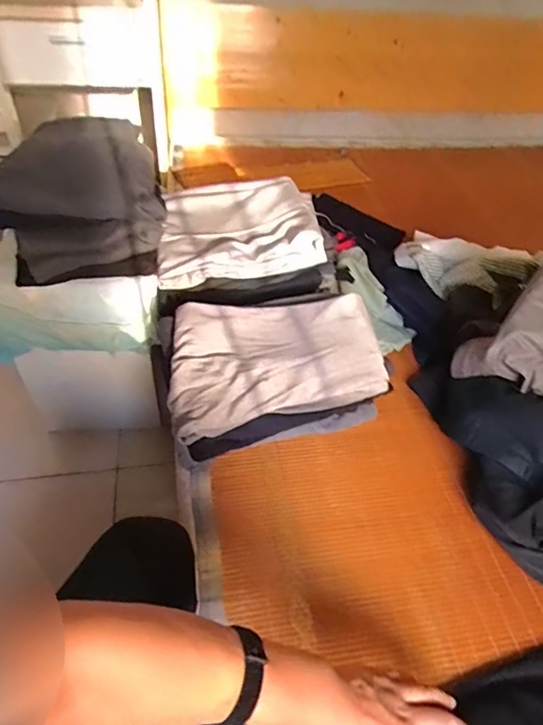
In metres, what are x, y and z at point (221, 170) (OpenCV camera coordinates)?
(-0.155, -0.596, 1.529)

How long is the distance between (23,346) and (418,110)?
1635 millimetres

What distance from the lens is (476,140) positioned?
197.9 centimetres

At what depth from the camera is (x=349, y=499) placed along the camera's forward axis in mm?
781

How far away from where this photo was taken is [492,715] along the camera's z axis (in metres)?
0.56

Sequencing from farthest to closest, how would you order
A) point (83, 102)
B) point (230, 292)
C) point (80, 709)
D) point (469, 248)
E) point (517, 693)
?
1. point (83, 102)
2. point (469, 248)
3. point (230, 292)
4. point (517, 693)
5. point (80, 709)

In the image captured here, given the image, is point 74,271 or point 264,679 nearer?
point 264,679

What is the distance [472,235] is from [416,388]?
98.7cm

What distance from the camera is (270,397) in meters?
0.77

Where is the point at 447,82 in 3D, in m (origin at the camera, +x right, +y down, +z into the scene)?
(0.643, -1.021, 1.790)

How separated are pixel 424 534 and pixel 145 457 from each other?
2.255ft

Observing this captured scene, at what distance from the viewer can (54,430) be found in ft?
4.09

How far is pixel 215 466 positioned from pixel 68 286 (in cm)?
44.5

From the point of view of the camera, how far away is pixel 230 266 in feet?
3.15

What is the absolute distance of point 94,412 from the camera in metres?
1.25

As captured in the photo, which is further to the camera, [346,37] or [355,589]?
[346,37]

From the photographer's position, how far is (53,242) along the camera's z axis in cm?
84.8

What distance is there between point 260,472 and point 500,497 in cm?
35.8

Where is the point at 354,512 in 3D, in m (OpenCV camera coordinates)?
(0.129, 0.235, 0.767)

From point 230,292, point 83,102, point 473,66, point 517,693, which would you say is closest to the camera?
point 517,693

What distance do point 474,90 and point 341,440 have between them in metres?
1.65

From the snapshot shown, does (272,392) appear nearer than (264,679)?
No

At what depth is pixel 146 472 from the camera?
1.18 metres
